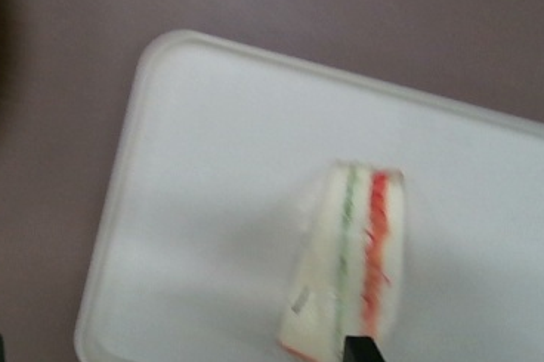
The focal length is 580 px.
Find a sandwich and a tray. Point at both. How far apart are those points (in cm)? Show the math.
Sandwich: pixel (352, 257), depth ≈ 40.6 cm
Tray: pixel (218, 169), depth ≈ 40.8 cm
Gap in the image plane ≈ 11.4 cm
Depth gap = 40.8 − 40.6 = 0.2 cm
Total distance = √(gap in the image plane² + depth gap²) = √(11.4² + 0.2²) = 11.4 cm
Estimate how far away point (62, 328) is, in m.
0.435
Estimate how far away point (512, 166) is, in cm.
38.9
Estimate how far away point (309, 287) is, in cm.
41.2
